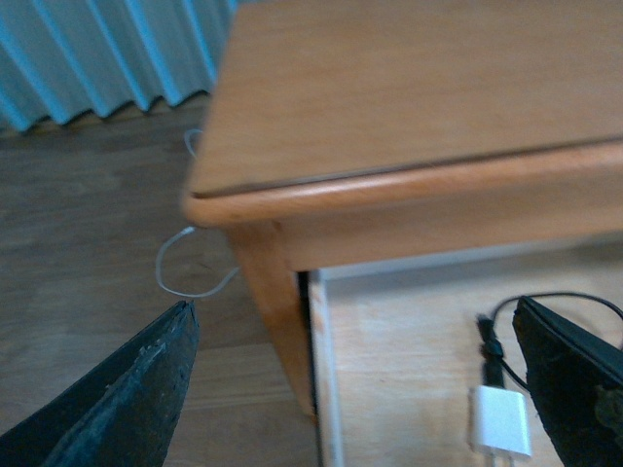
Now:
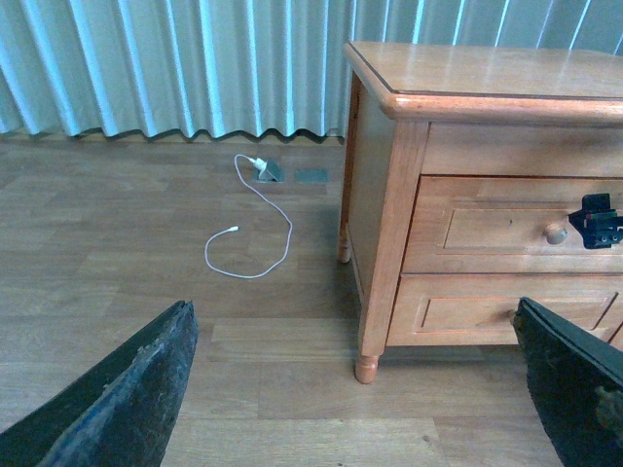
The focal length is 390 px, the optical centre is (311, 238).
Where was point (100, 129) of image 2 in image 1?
[50, 118]
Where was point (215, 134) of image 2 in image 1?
[171, 101]
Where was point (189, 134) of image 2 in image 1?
[143, 106]
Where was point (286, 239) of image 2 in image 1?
hidden
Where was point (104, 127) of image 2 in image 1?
[52, 115]
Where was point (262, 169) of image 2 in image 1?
hidden
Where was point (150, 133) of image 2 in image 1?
[102, 113]
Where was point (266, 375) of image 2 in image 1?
[216, 425]
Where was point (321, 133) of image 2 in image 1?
hidden
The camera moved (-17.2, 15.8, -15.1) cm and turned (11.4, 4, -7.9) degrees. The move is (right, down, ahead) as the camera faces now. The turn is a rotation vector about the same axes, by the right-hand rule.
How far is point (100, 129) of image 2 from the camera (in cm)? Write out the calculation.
In image 1: (50, 118)
Lens distortion: small
Without the rotation = (50, 118) rotated by (-11.4, -4, 7.9) degrees = (37, 159)
Parallax in x = 37 - 100 = -63 px
Pixels from centre = 37 - 311 = -274 px
Depth = (focal length · move right - pixels from centre · move ahead) / parallax = (390 · (-17.2) - (-274) · (-15.1)) / (-63) = (-6708 - 4137.4) / (-63) = -10845.4 / (-63) = 172.1 cm
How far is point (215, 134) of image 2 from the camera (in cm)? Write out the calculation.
In image 1: (171, 101)
Lens distortion: small
Without the rotation = (171, 101) rotated by (-11.4, -4, 7.9) degrees = (162, 162)
Parallax in x = 162 - 215 = -53 px
Pixels from centre = 162 - 311 = -149 px
Depth = (focal length · move right - pixels from centre · move ahead) / parallax = (390 · (-17.2) - (-149) · (-15.1)) / (-53) = (-6708 - 2249.9) / (-53) = -8957.9 / (-53) = 169.0 cm
